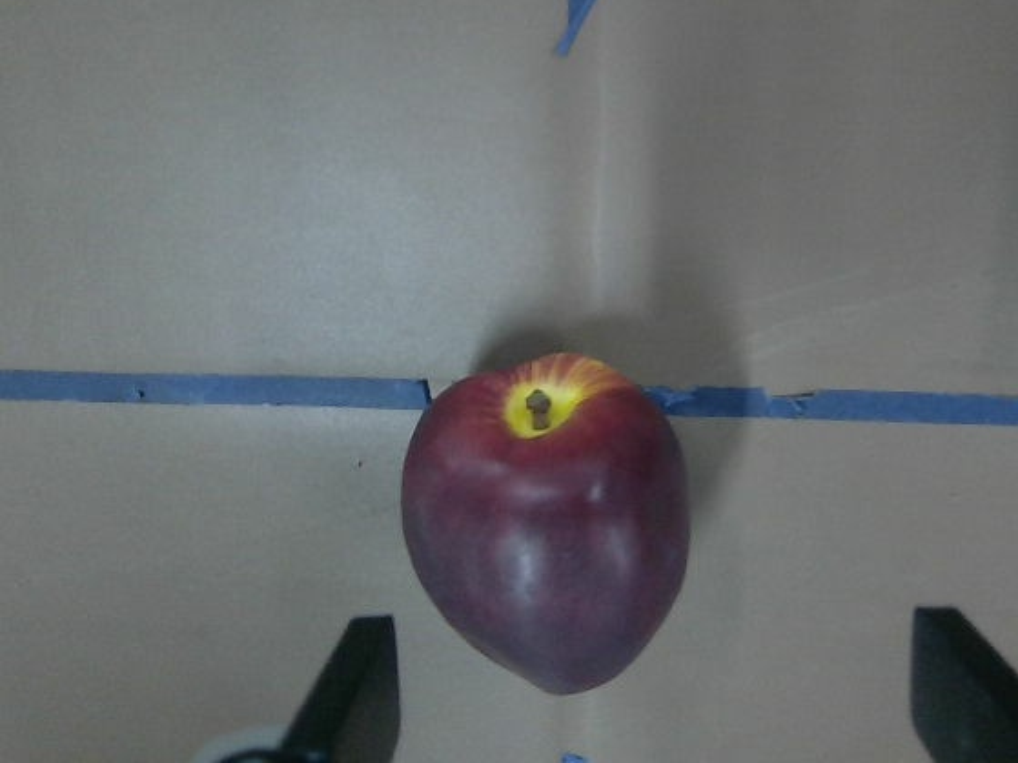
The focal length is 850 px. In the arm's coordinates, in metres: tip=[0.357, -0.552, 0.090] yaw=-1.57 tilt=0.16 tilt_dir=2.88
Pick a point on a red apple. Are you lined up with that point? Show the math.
Red apple: at (543, 490)
Going straight down, the gripper lands at: (645, 530)
Offset right in the picture ≈ -0.023 m
Offset up in the picture ≈ 0.010 m
Picture right, in the arm's axes = (cos(yaw), sin(yaw)) = (cos(-1.57), sin(-1.57)) = (0.001, -1.000)
Picture up, in the arm's axes = (-sin(yaw), cos(yaw)) = (1.000, 0.001)
Move = offset right × picture right + offset up × picture up = -0.023 × (0.001, -1.000) + 0.010 × (1.000, 0.001) = (0.010, 0.023) m
New position = tip + move = (0.357, -0.552) + (0.010, 0.023) = (0.367, -0.529) m
Distance to move = √(0.010² + 0.023²) = 0.025 m
Lined up (within 0.02 m)? 0.025 ≥ 0.02, so no
